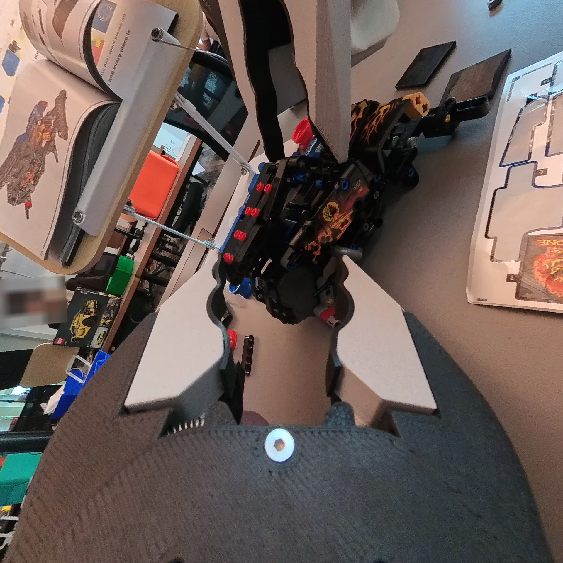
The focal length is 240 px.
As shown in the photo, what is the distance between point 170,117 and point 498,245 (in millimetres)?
1414

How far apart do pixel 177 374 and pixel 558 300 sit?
147 mm

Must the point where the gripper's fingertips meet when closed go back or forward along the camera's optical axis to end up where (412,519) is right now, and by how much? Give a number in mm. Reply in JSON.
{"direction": "back", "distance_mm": 112}

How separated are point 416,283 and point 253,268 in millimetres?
100

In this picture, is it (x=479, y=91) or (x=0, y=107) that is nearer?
(x=479, y=91)

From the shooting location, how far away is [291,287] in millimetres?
147

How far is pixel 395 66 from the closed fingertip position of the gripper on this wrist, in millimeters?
228

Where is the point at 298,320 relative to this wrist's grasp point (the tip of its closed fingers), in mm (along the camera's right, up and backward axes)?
(11, -42, -8)

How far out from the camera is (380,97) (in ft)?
0.74

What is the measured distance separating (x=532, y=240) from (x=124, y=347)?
17.5cm

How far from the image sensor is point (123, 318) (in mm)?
1650

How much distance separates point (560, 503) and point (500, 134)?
171 mm

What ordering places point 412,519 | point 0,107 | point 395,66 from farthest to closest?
1. point 0,107
2. point 395,66
3. point 412,519

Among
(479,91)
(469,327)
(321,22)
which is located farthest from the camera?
(479,91)

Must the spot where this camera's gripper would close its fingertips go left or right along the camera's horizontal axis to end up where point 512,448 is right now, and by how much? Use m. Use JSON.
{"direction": "right", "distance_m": 0.051}

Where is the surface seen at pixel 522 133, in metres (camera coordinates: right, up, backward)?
(0.129, 0.079, -0.126)

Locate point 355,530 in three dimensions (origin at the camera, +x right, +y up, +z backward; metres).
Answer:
(0.012, -0.041, -0.039)

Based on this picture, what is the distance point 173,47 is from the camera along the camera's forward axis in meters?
0.23

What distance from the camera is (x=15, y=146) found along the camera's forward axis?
247 millimetres

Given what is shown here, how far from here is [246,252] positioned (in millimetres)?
136

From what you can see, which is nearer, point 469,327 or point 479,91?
point 469,327

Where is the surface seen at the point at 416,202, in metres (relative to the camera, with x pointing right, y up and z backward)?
(0.092, 0.054, -0.161)

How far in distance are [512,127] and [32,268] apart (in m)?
6.64

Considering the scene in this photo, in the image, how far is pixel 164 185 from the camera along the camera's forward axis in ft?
5.08

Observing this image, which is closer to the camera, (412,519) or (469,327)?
(412,519)

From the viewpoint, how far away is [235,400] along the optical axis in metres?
0.23

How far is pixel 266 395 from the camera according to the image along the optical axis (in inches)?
8.20
